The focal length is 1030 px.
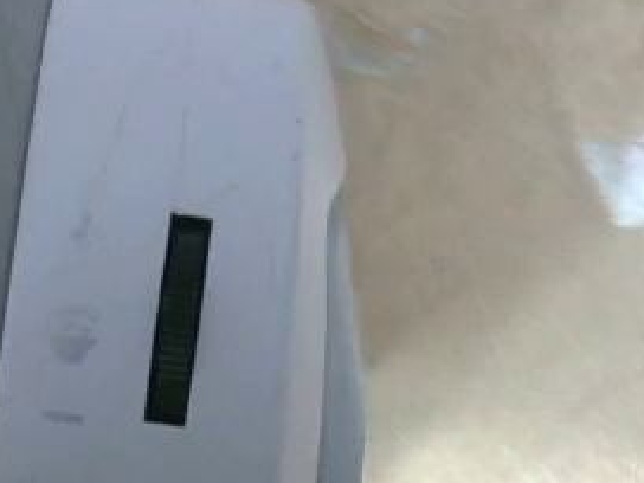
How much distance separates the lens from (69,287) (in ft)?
0.272

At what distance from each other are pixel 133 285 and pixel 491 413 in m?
0.090

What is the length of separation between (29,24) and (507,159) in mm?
77

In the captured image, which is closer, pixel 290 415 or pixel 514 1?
pixel 290 415

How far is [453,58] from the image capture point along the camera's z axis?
0.146 meters

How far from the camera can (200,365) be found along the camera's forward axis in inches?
3.31

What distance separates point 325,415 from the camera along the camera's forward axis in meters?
0.094

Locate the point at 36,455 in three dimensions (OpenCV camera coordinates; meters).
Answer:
(-0.023, 0.017, 0.079)

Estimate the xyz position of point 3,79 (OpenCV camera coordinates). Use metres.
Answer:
(-0.028, -0.014, 0.088)

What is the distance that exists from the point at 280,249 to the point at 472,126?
66mm

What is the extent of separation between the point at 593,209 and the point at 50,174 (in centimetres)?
8.7

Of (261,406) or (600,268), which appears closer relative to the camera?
(261,406)

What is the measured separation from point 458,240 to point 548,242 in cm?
1.2

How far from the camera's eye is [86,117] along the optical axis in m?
0.088

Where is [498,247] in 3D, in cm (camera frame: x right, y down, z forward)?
(2.4, 0.1, 15.3)

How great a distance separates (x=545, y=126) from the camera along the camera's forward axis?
0.147 meters

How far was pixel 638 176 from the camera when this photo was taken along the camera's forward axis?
148 millimetres

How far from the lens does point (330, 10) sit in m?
0.146

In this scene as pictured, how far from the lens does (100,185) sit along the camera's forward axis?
0.282ft
